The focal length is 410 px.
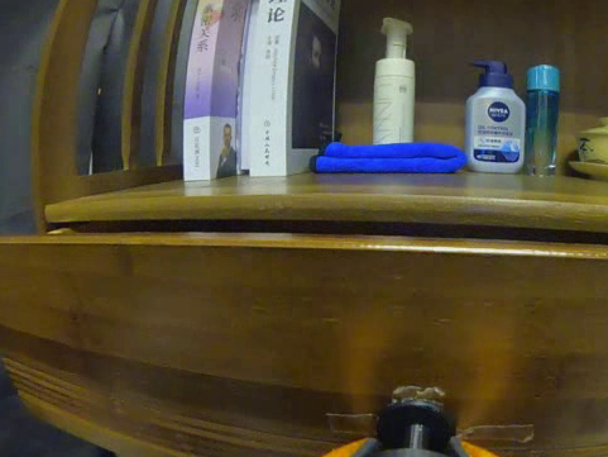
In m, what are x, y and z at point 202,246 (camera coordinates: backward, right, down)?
(-0.152, -0.038, 0.006)

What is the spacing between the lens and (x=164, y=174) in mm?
399

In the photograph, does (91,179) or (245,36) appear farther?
(245,36)

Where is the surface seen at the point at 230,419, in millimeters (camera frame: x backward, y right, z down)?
(-168, -39, 95)

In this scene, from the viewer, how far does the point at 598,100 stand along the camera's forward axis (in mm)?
414

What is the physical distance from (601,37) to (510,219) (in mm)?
473

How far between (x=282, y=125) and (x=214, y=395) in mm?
254

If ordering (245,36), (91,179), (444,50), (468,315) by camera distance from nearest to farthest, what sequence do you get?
(468,315), (91,179), (245,36), (444,50)

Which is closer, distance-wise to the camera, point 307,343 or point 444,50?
point 307,343

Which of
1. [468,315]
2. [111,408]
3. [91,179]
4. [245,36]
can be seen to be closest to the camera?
[468,315]

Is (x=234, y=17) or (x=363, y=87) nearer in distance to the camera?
(x=234, y=17)

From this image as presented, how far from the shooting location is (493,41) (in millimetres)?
450

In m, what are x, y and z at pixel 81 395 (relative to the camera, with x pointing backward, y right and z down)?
(-0.210, -0.147, 0.105)

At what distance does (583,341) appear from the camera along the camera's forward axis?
0.115m

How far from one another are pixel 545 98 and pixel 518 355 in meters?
0.362

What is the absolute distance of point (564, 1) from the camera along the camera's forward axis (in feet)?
1.314

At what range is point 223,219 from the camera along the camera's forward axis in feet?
0.676

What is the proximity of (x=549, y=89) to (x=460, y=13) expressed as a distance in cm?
19.9

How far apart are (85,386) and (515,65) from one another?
0.575 m

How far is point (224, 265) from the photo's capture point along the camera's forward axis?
150mm

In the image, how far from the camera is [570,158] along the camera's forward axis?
43.8 centimetres

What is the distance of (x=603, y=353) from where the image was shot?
0.113m
